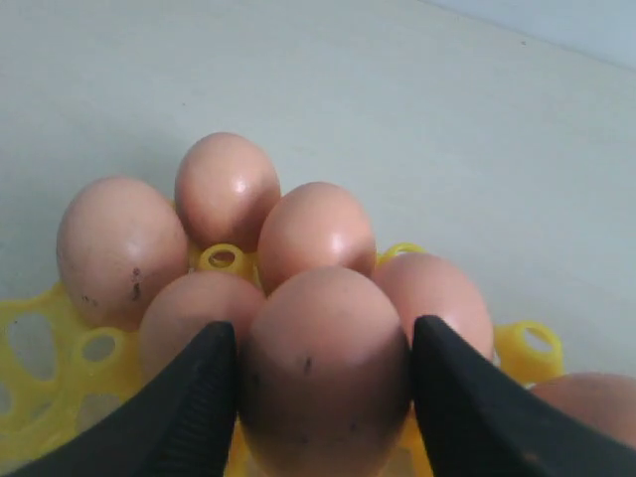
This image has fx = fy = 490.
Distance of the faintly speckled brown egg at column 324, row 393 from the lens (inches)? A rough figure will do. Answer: The faintly speckled brown egg at column 324, row 393 appears at a camera distance of 4 in.
